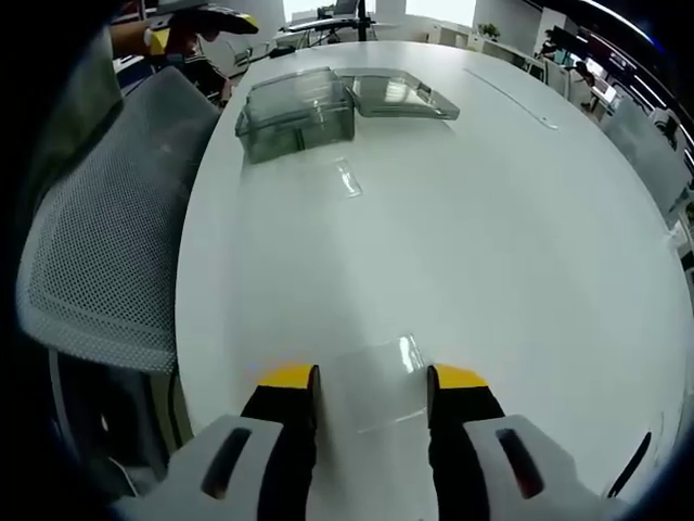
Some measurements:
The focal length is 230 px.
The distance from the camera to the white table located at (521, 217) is 0.168 meters.
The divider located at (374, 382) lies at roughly 0.117 meters from the camera.
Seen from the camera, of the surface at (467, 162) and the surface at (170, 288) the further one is the surface at (467, 162).
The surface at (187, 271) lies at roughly 0.150 meters from the camera.
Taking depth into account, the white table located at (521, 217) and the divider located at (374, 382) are 0.180 meters apart.
